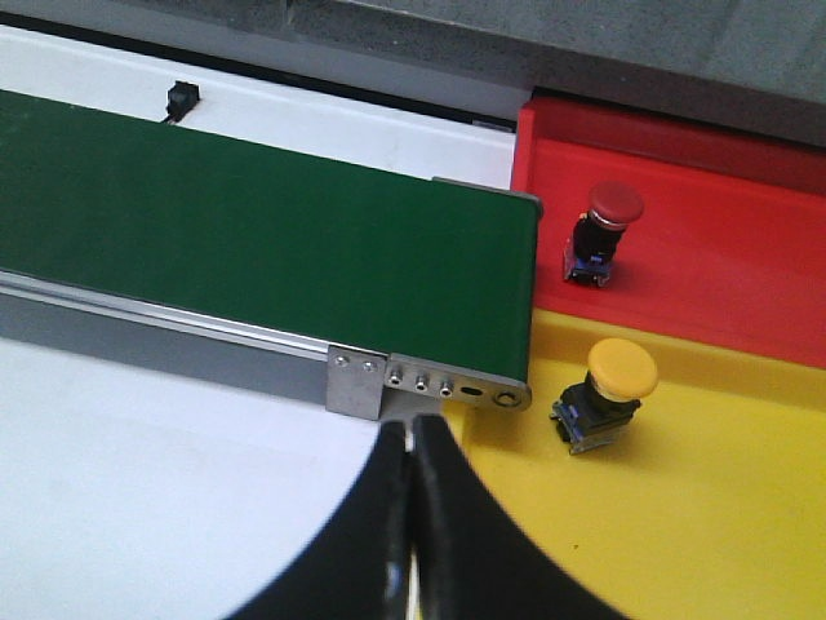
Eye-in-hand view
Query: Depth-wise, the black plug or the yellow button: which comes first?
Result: The yellow button
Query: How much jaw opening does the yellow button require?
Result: 0.036 metres
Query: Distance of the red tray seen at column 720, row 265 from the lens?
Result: 0.513 metres
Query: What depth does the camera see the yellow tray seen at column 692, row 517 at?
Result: 0.376 metres
